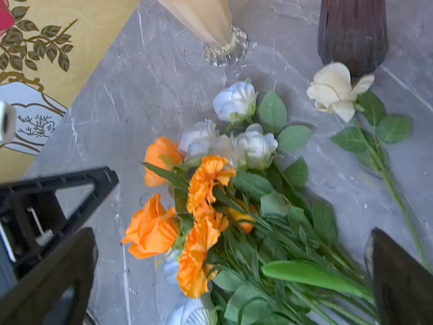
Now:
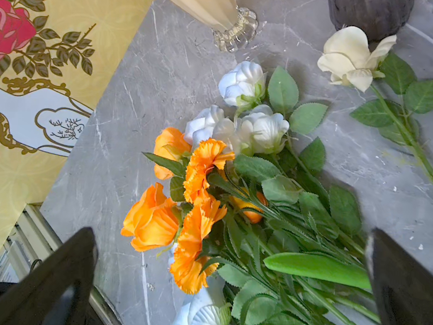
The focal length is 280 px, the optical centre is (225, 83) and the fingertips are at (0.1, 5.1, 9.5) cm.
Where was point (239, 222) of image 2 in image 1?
[234, 232]
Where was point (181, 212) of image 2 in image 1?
[180, 221]
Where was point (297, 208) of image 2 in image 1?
[285, 221]
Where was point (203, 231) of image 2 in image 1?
[209, 241]
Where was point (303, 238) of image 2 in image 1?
[293, 248]
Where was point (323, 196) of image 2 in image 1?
[307, 210]
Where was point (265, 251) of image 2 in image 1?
[259, 259]
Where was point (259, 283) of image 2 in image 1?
[253, 288]
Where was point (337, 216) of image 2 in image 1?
[318, 228]
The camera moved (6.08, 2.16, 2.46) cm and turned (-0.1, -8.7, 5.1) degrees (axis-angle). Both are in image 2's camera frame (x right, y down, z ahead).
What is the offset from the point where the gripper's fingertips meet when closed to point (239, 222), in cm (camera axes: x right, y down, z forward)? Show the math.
Same point in image 1: (234, 232)
Lens distortion: small
Without the rotation = (234, 232) rotated by (0.1, 8.7, -5.1) degrees = (291, 231)
Disparity in x = 291 − 239 = 52 px
Pixels from centre = 291 − 225 = 66 px
Depth = (focal length × move right − pixels from centre × move ahead) / disparity = (280 × 6.08 − 66 × 2.46) / 52 = (1702.4 − 162.36) / 52 = 1540.04 / 52 = 29.6 cm
Right of the camera ≈ 1.4 cm
Down from the camera ≈ 13.8 cm
From the fingertips = (right, down, depth) − fingertips = (1.4, 13.8, 29.6) − (0.1, 5.1, 9.5) = (1.3, 8.7, 20.1) cm
Between the fingers? no
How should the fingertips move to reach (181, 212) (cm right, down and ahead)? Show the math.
Same point in image 1: (180, 221)
Lens distortion: small
Without the rotation = (180, 221) rotated by (0.1, 8.7, -5.1) degrees = (235, 221)
Disparity in x = 235 − 181 = 54 px
Pixels from centre = 235 − 225 = 10 px
Depth = (focal length × move right − pixels from centre × move ahead) / disparity = (280 × 6.08 − 10 × 2.46) / 54 = (1702.4 − 24.6) / 54 = 1677.8 / 54 = 31.1 cm
Right of the camera ≈ -5.0 cm
Down from the camera ≈ 13.4 cm
From the fingertips = (right, down, depth) − fingertips = (-5.0, 13.4, 31.1) − (0.1, 5.1, 9.5) = (-5.1, 8.3, 21.6) cm
Between the fingers? no
